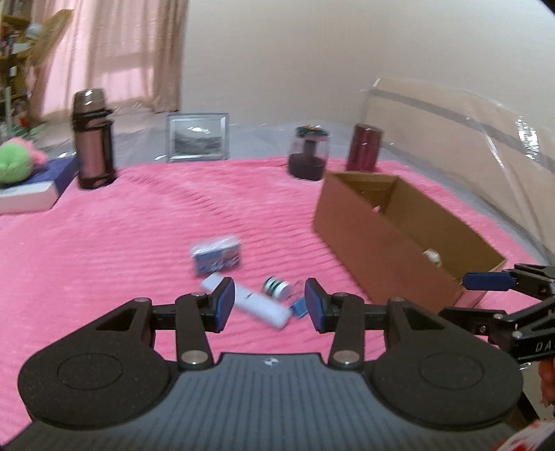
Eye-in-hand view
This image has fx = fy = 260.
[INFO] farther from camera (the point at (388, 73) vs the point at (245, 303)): The point at (388, 73).
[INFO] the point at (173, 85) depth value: 1.71 metres.
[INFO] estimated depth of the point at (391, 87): 1.41 metres.
